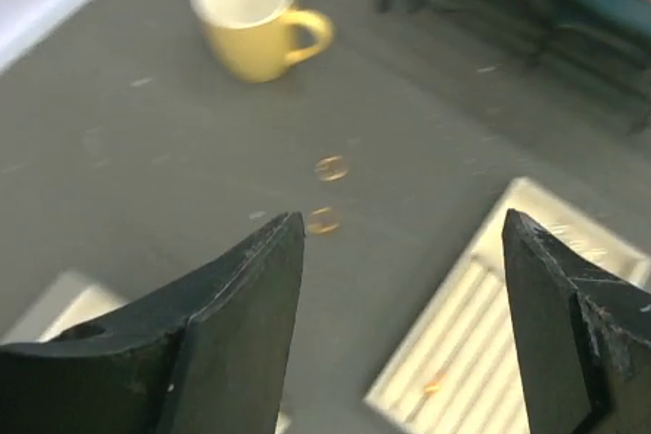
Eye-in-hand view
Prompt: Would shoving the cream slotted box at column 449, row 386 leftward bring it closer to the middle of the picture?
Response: Yes

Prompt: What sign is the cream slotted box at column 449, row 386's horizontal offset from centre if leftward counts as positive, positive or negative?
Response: Negative

